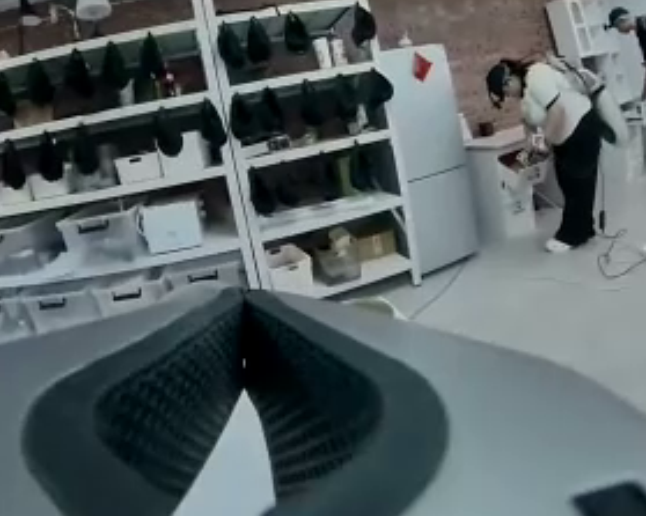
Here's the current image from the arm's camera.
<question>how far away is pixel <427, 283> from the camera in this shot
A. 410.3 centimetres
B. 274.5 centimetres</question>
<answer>B.</answer>
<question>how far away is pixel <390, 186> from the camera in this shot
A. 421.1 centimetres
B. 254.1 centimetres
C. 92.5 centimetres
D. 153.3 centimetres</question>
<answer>B.</answer>
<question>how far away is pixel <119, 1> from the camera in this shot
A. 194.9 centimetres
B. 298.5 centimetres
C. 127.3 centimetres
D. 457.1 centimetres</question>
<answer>A.</answer>
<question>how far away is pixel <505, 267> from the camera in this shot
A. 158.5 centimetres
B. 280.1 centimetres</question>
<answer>B.</answer>
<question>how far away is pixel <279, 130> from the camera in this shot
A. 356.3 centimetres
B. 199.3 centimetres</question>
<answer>B.</answer>
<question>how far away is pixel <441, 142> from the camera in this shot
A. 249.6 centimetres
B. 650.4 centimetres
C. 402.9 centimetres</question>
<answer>A.</answer>
